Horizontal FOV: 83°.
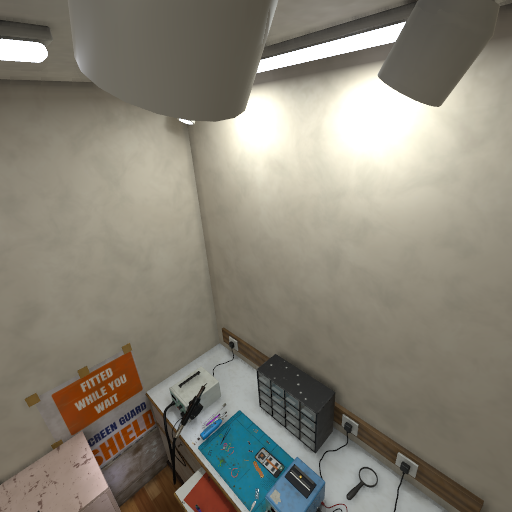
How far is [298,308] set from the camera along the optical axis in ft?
4.81

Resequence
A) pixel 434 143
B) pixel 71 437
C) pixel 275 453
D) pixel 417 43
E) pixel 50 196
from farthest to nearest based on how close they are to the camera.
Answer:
pixel 71 437, pixel 275 453, pixel 50 196, pixel 434 143, pixel 417 43

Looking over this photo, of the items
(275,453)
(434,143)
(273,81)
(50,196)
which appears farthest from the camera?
(275,453)

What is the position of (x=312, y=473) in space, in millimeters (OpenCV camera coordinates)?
(247, 951, 1271)

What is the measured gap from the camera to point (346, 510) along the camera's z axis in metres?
1.25

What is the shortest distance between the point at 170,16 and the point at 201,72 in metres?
0.02

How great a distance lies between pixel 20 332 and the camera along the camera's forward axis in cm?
130.4

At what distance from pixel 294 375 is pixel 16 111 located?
66.63 inches

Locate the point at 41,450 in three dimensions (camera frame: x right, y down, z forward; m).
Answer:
(-1.111, 1.008, 1.505)

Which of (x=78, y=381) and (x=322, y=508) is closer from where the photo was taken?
(x=322, y=508)

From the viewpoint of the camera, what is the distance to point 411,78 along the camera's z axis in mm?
309

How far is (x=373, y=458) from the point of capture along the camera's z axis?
56.40 inches

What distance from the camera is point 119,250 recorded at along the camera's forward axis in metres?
1.52

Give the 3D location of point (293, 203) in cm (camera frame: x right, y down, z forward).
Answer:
(16.2, -22.7, 125.8)

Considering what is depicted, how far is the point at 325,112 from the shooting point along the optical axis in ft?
3.33

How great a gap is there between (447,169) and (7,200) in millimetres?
1566

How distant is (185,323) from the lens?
196.4cm

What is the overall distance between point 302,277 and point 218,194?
665 millimetres

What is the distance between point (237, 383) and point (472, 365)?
134.4 centimetres

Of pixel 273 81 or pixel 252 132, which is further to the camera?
pixel 252 132

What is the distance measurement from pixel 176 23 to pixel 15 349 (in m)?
1.68

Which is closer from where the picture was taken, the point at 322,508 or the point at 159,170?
the point at 322,508

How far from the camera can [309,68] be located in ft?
3.29
